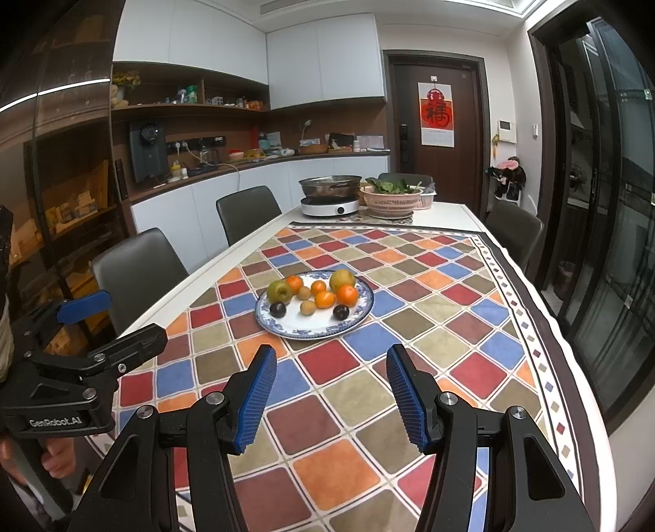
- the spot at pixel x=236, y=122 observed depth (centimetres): 180.8
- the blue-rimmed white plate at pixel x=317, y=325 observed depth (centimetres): 40.8
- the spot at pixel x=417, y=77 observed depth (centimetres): 171.7
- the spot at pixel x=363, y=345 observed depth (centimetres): 36.4
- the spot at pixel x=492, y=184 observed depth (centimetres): 184.6
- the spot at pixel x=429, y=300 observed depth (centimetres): 45.0
